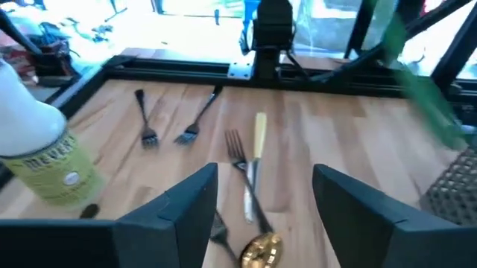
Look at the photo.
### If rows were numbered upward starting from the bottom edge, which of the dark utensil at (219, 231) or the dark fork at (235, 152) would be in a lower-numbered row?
The dark utensil.

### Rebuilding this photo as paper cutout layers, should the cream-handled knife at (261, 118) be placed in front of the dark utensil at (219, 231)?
No.

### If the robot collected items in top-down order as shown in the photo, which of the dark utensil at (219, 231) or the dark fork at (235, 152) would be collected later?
The dark utensil.

